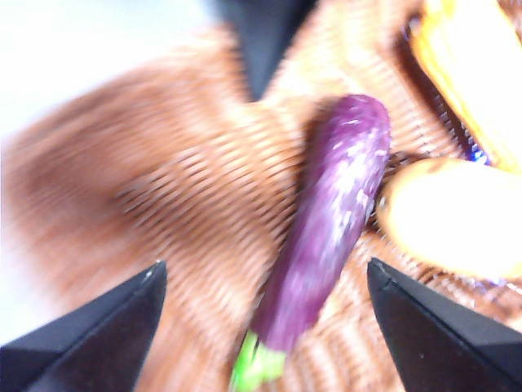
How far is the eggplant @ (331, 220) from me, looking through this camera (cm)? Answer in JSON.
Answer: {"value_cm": 17.9}
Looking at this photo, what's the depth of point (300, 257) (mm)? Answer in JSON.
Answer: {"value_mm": 180}
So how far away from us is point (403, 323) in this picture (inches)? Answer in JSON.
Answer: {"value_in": 3.7}
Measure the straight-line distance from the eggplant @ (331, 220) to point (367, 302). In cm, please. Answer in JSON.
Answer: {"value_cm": 5.9}
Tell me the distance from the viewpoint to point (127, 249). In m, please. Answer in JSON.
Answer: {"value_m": 0.183}
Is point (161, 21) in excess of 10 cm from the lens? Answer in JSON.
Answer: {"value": true}
